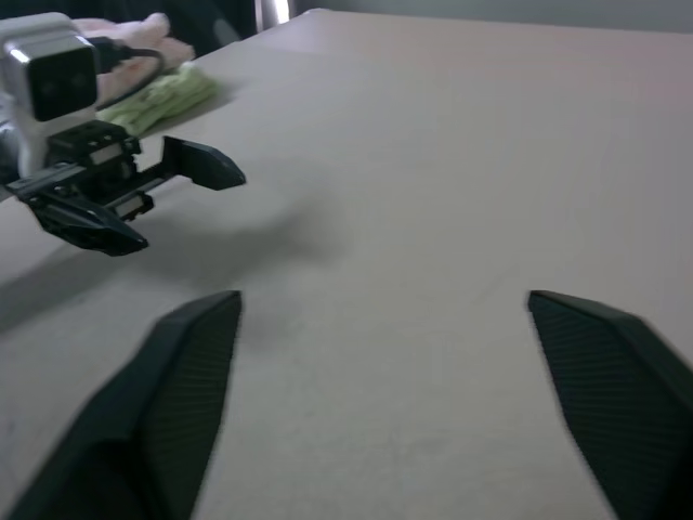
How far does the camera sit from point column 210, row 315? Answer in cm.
8.2 centimetres.
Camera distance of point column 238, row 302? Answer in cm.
10.1 centimetres.
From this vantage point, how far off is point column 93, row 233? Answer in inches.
9.4 inches.
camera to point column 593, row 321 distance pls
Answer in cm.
7.8 centimetres.
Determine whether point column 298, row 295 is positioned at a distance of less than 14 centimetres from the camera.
No.
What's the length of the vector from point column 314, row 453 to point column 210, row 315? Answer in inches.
5.6 inches.
